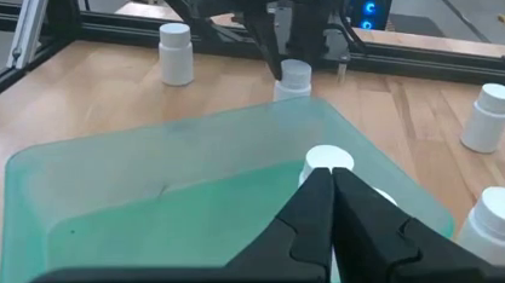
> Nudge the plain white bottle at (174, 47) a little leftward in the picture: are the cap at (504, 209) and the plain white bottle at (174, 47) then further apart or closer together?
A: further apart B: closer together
A
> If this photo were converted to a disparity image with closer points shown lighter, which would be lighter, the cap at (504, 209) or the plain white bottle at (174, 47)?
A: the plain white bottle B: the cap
B
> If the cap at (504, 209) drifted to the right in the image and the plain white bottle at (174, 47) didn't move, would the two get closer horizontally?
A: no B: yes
A
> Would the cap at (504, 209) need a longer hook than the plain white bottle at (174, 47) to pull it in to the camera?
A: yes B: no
B
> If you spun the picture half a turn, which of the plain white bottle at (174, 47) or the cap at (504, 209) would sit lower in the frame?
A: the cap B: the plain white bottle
B
